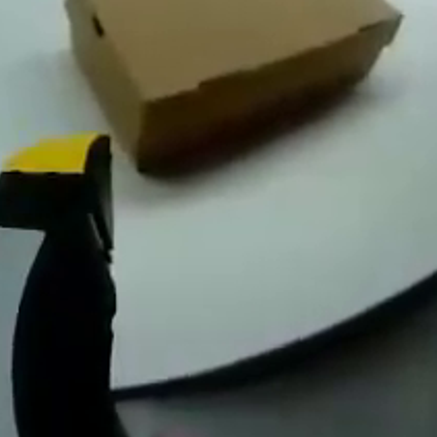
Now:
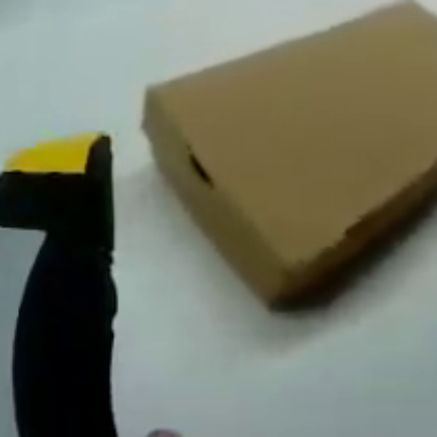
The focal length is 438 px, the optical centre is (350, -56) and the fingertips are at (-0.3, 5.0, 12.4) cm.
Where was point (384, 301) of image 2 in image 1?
[255, 183]
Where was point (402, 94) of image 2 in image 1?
[281, 4]
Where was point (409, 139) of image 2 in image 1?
[275, 35]
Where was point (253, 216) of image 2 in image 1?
[130, 60]
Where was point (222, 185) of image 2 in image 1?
[111, 36]
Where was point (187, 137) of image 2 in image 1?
[94, 3]
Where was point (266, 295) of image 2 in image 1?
[133, 149]
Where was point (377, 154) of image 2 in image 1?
[247, 38]
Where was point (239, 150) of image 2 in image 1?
[131, 15]
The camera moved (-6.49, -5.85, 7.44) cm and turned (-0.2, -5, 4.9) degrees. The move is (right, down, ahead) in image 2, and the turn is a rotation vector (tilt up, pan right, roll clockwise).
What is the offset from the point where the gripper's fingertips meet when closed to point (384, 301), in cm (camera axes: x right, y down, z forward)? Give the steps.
Match in image 1: (255, 183)
Lens distortion: too large to triangulate
Depth by eye ≈ 23.5 cm
Right of the camera ≈ 2.4 cm
Down from the camera ≈ 25.5 cm
Offset = (right, down, depth) − fingertips = (2.4, 25.5, 23.5) − (-0.3, 5.0, 12.4) = (2.7, 20.5, 11.1) cm
If I closed now, would that point be between the fingertips? no
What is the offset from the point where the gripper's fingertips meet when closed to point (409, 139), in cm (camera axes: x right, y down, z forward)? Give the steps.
Match in image 1: (275, 35)
Lens distortion: too large to triangulate
Depth by eye ≈ 28.4 cm
Right of the camera ≈ 4.1 cm
Down from the camera ≈ 13.7 cm
Offset = (right, down, depth) − fingertips = (4.1, 13.7, 28.4) − (-0.3, 5.0, 12.4) = (4.4, 8.7, 16.0) cm
If I closed now, would that point be between the fingertips? no
